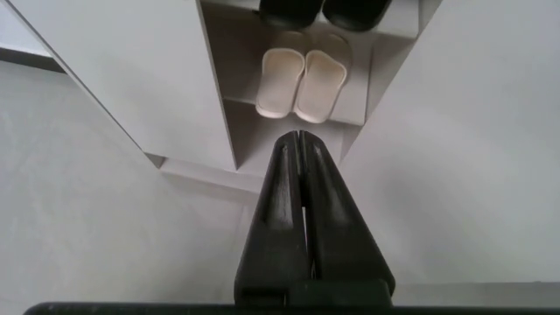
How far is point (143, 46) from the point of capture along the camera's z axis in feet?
1.46

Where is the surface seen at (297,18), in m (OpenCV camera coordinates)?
(0.027, -0.189, 0.389)

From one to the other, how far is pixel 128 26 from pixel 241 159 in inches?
17.90

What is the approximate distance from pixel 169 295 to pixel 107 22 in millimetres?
644

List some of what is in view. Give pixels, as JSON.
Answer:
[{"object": "white slippers", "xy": [304, 80]}]

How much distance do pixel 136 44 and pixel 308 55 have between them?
13.09 inches

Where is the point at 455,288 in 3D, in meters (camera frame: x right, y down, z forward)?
(0.480, 0.355, 0.768)

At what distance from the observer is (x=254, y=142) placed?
811 millimetres

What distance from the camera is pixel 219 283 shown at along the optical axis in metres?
0.74

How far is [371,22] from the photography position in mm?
372

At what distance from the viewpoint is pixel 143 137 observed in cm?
76.8

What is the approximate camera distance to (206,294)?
738 mm

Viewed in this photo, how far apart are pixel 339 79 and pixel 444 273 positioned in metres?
0.57

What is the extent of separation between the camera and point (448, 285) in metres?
0.77

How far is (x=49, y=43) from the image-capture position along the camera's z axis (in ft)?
1.58

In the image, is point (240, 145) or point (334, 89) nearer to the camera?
point (334, 89)
